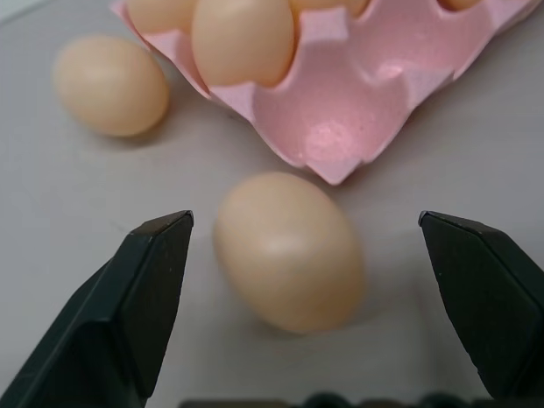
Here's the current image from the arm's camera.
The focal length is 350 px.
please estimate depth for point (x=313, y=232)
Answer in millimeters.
about 85 mm
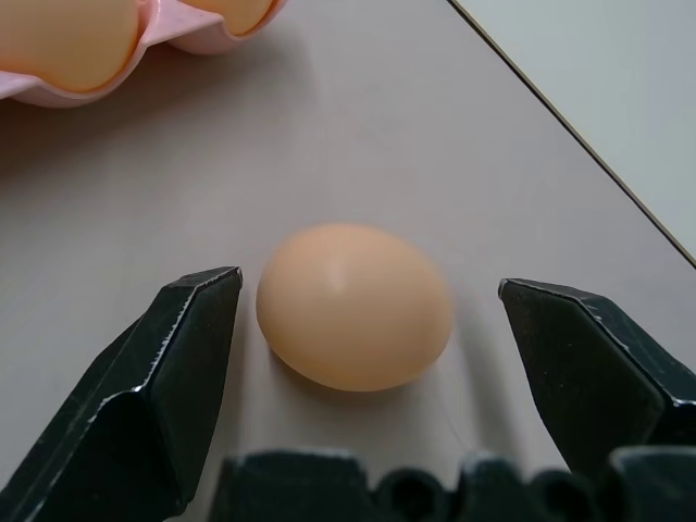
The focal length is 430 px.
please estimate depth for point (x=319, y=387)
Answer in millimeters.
about 105 mm
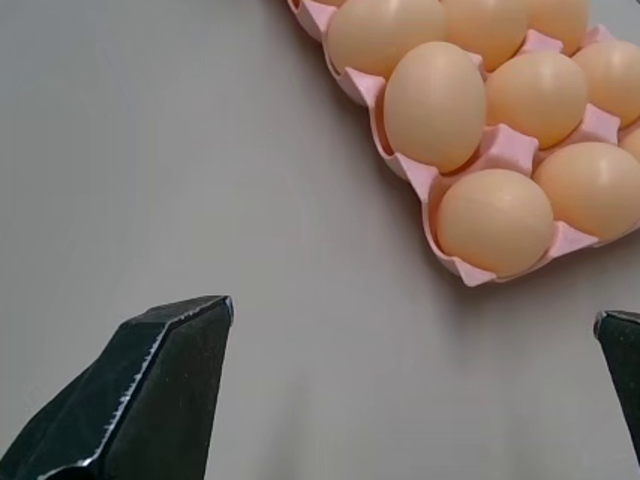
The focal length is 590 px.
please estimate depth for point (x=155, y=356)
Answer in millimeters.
about 70 mm
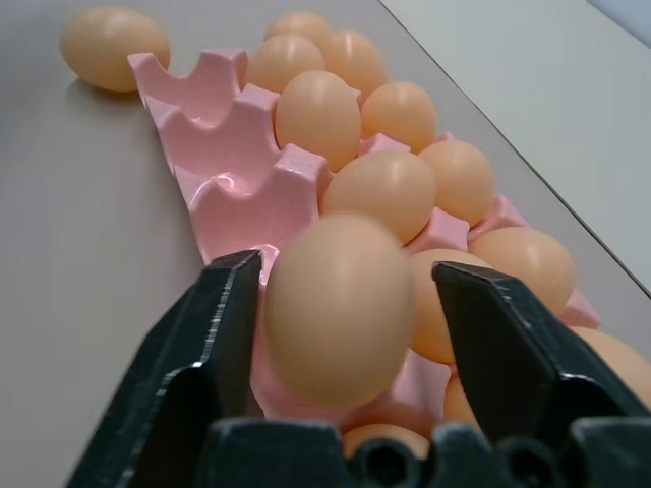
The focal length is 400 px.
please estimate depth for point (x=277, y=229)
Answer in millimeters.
about 159 mm
